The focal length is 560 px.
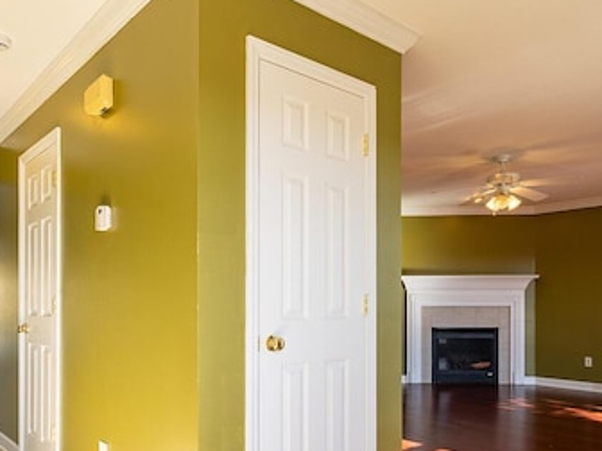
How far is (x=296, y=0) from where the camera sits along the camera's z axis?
2436 millimetres

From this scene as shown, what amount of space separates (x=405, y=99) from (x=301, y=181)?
1711 millimetres

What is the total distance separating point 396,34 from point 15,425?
3596mm

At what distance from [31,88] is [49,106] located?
8.0 inches

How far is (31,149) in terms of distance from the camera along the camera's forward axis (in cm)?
377

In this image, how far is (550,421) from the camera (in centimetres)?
514

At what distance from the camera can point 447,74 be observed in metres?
3.40

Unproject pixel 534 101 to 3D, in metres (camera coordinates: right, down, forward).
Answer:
(1.56, -0.82, 3.82)

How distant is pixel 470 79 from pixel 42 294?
9.76ft

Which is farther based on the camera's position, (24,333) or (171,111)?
(24,333)

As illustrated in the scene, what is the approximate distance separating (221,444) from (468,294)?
6.24 metres

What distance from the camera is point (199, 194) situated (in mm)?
2069

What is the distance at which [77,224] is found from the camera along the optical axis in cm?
305

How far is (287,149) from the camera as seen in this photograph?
2339 mm

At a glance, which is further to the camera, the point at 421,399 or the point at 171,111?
the point at 421,399

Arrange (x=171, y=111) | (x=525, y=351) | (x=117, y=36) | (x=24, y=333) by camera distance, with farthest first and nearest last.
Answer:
1. (x=525, y=351)
2. (x=24, y=333)
3. (x=117, y=36)
4. (x=171, y=111)

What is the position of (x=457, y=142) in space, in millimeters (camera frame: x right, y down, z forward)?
(1324, -685, 4788)

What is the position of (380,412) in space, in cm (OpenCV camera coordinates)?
(38, 90, 259)

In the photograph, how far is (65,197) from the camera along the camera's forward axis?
323 centimetres

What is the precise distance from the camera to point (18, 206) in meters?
3.99

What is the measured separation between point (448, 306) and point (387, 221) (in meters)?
5.36

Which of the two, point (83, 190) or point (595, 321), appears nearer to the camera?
point (83, 190)

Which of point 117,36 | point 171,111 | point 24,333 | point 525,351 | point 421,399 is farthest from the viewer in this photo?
point 525,351
